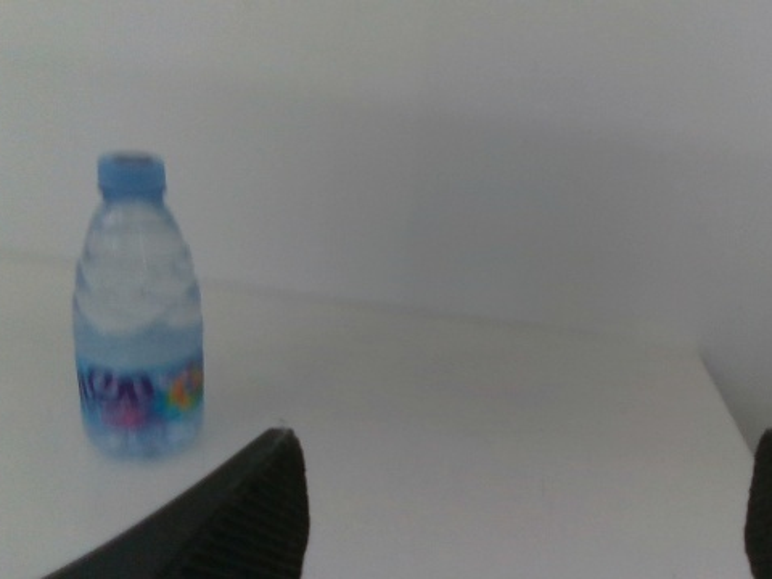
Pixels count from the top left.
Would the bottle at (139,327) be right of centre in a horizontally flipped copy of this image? Yes
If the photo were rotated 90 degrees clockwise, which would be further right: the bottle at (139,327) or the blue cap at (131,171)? The blue cap
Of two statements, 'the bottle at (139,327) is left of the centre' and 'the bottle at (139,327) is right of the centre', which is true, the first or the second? The first
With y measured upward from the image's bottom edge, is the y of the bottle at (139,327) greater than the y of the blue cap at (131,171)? No
